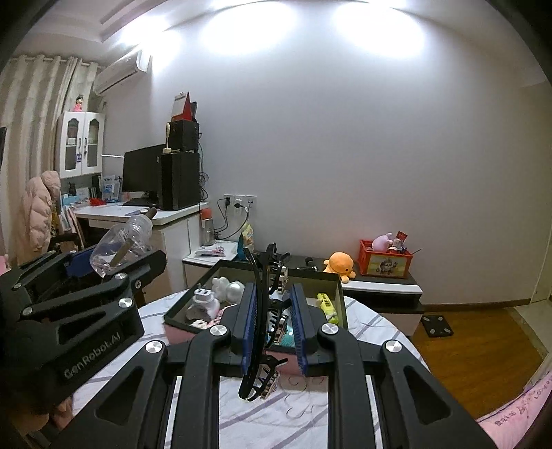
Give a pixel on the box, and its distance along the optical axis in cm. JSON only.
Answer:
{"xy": [176, 328], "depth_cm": 26.9}

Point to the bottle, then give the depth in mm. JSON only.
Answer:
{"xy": [124, 242], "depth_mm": 129}

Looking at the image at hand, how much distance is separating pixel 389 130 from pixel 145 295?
192.0 centimetres

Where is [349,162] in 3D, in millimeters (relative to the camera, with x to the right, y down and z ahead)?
(480, -459, 1203)

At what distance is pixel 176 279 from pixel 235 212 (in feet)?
1.970

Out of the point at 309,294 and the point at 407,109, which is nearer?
the point at 309,294

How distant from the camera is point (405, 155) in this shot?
1099 mm

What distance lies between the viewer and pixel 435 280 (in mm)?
1257

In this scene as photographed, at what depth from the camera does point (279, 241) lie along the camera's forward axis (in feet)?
4.750

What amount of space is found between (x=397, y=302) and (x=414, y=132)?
3.528 feet

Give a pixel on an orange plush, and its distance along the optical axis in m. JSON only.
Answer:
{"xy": [340, 264], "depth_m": 1.107}

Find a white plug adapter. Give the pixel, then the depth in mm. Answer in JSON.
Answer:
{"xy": [204, 297], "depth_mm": 338}

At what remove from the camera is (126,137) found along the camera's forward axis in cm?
151.2

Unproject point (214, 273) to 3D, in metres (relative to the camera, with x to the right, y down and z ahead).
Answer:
(-0.126, 0.081, 0.447)

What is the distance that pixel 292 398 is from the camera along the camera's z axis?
8.29 inches

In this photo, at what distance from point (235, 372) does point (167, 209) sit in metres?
1.314

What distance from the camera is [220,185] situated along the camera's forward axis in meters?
1.429

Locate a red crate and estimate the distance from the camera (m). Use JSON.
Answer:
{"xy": [385, 264], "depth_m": 1.121}

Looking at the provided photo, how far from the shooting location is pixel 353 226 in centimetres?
130.8

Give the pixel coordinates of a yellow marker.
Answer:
[326, 304]

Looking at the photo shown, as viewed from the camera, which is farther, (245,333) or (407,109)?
(407,109)

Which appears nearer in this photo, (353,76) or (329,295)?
(329,295)

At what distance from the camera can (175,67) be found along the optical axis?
1.228m
